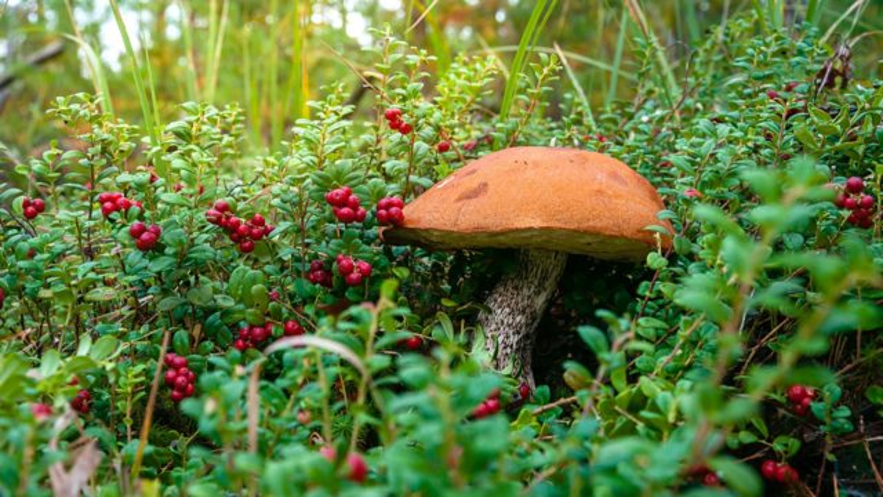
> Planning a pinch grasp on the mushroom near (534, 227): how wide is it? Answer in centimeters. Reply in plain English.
The true width of the mushroom near (534, 227) is 13.8 centimetres.
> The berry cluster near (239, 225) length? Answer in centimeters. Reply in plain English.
In real life, the berry cluster near (239, 225) is about 3.2 centimetres long.
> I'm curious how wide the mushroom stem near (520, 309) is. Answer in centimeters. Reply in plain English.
The width across the mushroom stem near (520, 309) works out to 3.1 centimetres.
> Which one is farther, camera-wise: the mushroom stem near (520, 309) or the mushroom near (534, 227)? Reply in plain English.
Of the pair the mushroom stem near (520, 309) and the mushroom near (534, 227), the one farther out is the mushroom stem.
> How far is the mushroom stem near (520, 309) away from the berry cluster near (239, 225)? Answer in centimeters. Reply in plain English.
Between the mushroom stem near (520, 309) and the berry cluster near (239, 225), the distance is 16.0 centimetres.
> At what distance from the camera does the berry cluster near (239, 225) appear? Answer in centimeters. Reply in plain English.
The berry cluster near (239, 225) is at a depth of 55.0 centimetres.
